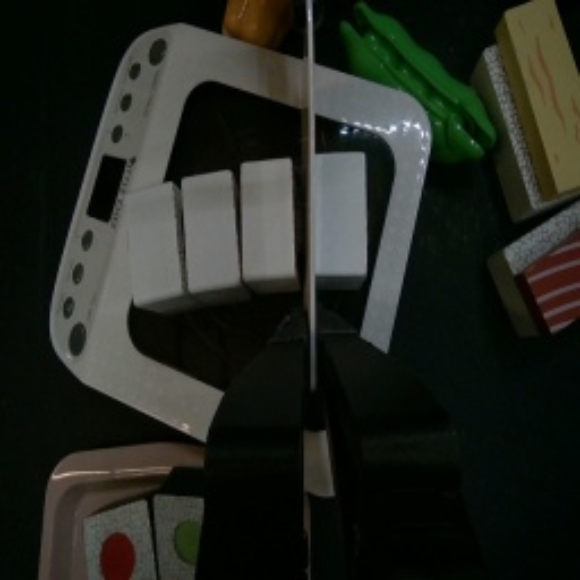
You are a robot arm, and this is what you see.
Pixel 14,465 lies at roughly 8 inches from the camera.
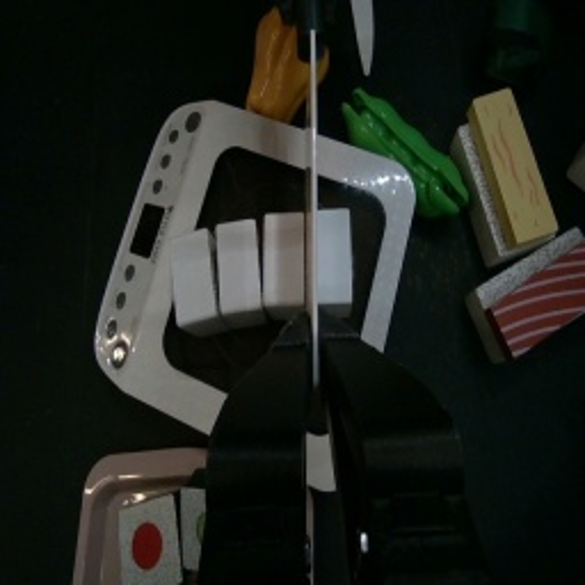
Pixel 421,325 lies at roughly 10 inches from the camera.
